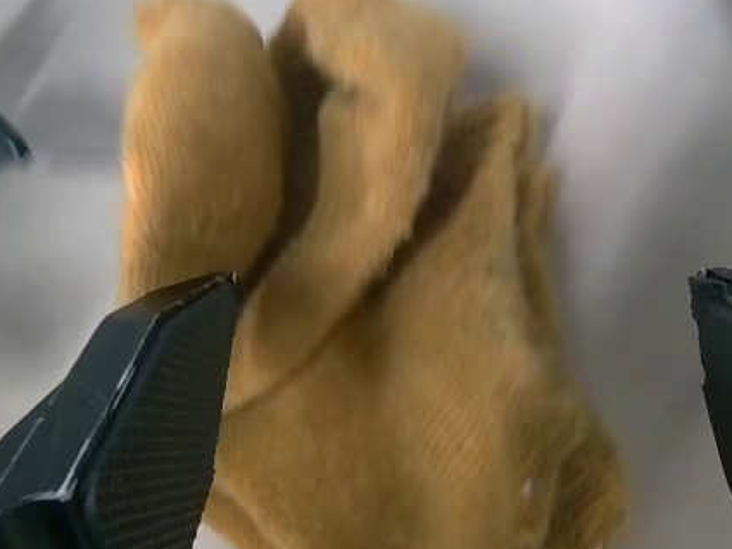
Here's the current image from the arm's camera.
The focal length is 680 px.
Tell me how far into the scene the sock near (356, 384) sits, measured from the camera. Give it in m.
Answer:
0.110 m
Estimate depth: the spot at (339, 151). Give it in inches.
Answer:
4.6 in
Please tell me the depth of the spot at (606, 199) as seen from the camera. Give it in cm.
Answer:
12.9 cm
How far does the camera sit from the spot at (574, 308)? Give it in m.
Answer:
0.124 m
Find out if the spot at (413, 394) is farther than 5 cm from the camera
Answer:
yes
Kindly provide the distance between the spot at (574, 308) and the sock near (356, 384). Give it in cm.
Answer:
4.3 cm
